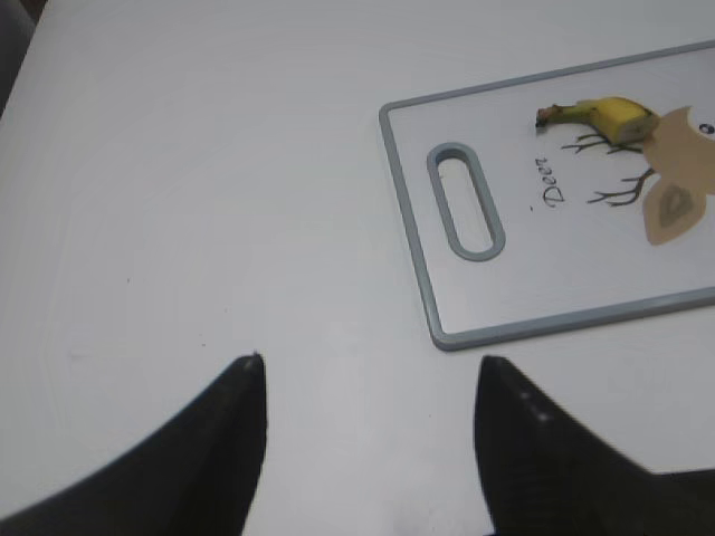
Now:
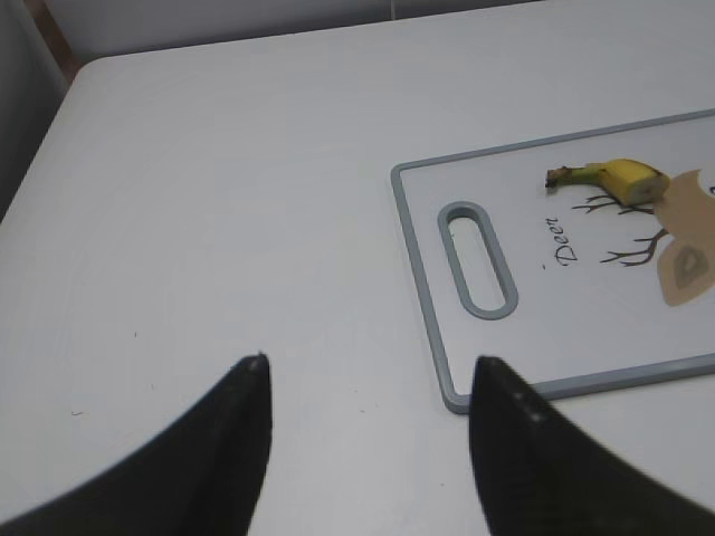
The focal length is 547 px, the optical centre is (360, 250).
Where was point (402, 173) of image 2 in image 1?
[391, 113]
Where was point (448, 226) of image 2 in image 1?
[437, 167]
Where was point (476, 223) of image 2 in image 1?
[465, 164]
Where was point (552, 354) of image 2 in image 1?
[536, 294]
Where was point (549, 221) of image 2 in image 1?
[537, 162]
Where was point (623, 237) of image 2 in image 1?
[611, 177]
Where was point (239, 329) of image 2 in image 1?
[231, 273]
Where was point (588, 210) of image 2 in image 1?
[577, 150]
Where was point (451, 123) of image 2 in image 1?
[442, 58]
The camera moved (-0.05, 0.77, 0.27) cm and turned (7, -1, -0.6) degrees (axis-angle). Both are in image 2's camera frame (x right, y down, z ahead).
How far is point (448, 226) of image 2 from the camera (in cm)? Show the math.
Same point in image 1: (437, 167)
Lens distortion: small
Without the rotation = (437, 167) rotated by (-7, 1, 0.6) degrees = (446, 235)
Parallax in y = 235 - 226 = 9 px, too small to triangulate
Estimated depth: about 43.6 cm
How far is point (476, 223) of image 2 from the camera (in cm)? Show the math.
Same point in image 1: (465, 164)
Lens distortion: small
Without the rotation = (465, 164) rotated by (-7, 1, 0.6) degrees = (474, 232)
Parallax in y = 232 - 223 = 9 px, too small to triangulate
Estimated depth: about 43.8 cm
